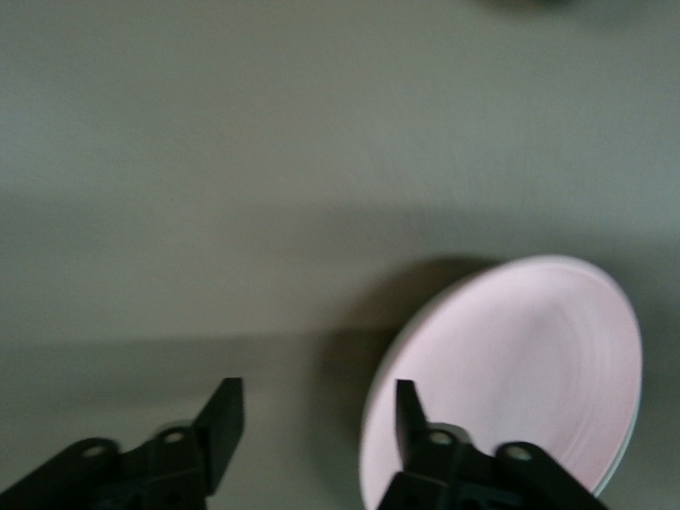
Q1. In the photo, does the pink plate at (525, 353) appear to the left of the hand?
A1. No

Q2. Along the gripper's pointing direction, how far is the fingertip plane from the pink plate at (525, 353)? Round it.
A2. 9 cm

